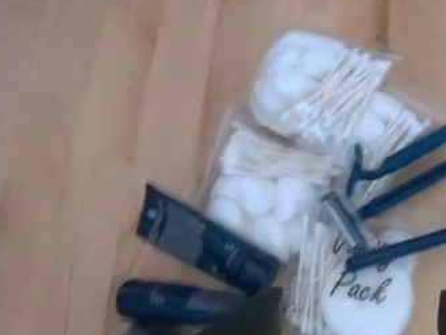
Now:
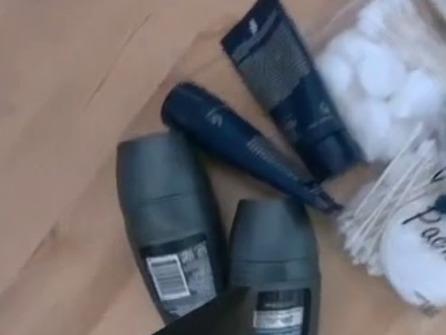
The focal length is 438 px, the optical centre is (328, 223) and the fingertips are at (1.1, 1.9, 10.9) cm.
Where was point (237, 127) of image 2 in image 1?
[175, 295]
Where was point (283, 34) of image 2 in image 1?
[174, 209]
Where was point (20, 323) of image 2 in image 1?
out of view
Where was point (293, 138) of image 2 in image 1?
[222, 276]
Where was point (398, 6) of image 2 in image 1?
[244, 141]
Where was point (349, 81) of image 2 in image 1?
[239, 213]
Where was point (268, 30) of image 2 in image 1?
[163, 211]
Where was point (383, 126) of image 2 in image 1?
[279, 232]
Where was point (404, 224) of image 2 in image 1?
[333, 295]
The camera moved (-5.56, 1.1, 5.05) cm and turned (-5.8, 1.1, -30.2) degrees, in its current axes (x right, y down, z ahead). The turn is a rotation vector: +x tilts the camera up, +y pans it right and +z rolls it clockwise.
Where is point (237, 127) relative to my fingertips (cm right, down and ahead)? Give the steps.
In image 1: (175, 295)
Lens distortion: small
Without the rotation = (175, 295) rotated by (5.8, -1.1, 30.2) degrees = (162, 163)
Disparity in x = 162 - 237 = -75 px
Pixels from centre = 162 - 328 = -166 px
Depth = (focal length * move right - pixels from centre * move ahead) / disparity = (438 * (-5.56) - (-166) * 5.05) / (-75) = (-2435.28 - (-838.3)) / (-75) = -1596.98 / (-75) = 21.3 cm
Right of the camera = (x - centre x) * depth / focal length = (237 - 328) * 21.3 / 438 = -4.4 cm
Down from the camera = (y - centre y) * depth / focal length = (127 - 223) * 21.3 / 438 = -4.7 cm
Offset = (right, down, depth) - fingertips = (-4.4, -4.7, 21.3) - (1.1, 1.9, 10.9) = (-5.5, -6.6, 10.4) cm
Between the fingers? no
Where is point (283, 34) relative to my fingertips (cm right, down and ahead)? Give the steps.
In image 1: (174, 209)
Lens distortion: small
Without the rotation = (174, 209) rotated by (5.8, -1.1, 30.2) degrees = (202, 86)
Disparity in x = 202 - 283 = -81 px
Pixels from centre = 202 - 328 = -126 px
Depth = (focal length * move right - pixels from centre * move ahead) / disparity = (438 * (-5.56) - (-126) * 5.05) / (-81) = (-2435.28 - (-636.3)) / (-81) = -1798.98 / (-81) = 22.2 cm
Right of the camera = (x - centre x) * depth / focal length = (283 - 328) * 22.2 / 438 = -2.3 cm
Down from the camera = (y - centre y) * depth / focal length = (34 - 223) * 22.2 / 438 = -9.6 cm
Offset = (right, down, depth) - fingertips = (-2.3, -9.6, 22.2) - (1.1, 1.9, 10.9) = (-3.4, -11.5, 11.3) cm
Between the fingers? no
